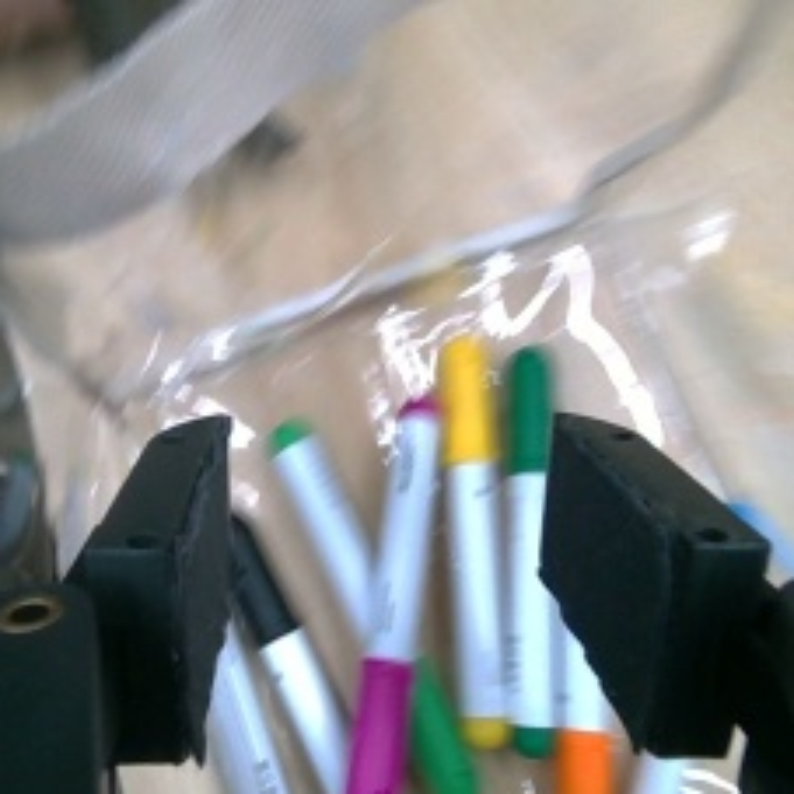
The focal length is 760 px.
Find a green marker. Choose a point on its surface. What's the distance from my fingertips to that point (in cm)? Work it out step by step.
Where the fingertips would meet: pixel (384, 463), depth ~ 11.2 cm
Green marker: pixel (529, 372), depth ~ 26.2 cm
Ahead = object depth - fingertip depth = 26.2 - 11.2 = 15.0 cm
Right of the fingertips ~ 6.2 cm
Down from the fingertips ~ -2.3 cm
Straight-line distance = sqrt(ahead**2 + right**2 + down**2) = sqrt(15.0**2 + 6.2**2 + (-2.3)**2) = 16.4 cm
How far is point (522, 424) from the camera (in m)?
0.26
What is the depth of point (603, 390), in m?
0.27
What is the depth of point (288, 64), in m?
0.14
